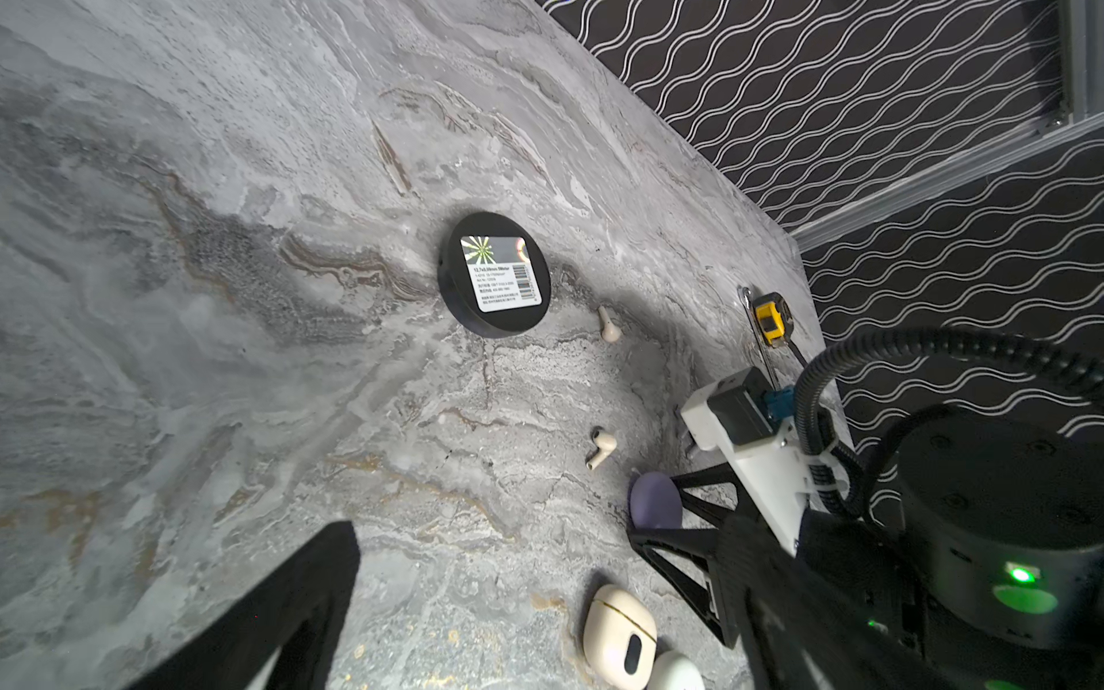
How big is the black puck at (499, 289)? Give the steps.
Physical span: about 8.0 cm
Endpoints: (463, 218), (521, 332)
Apparent span = sqrt((521 - 463)^2 + (332 - 218)^2) = 128 px
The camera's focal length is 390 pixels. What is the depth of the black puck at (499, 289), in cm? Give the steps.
Depth = focal length * physical span / apparent span = 390 * 8.0 / 128 = 24.4 cm
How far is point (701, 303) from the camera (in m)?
0.477
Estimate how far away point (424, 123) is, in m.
0.285
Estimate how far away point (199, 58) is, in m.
0.203
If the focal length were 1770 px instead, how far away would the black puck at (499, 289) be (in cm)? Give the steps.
Depth = focal length * physical span / apparent span = 1770 * 8.0 / 128 = 110.6 cm
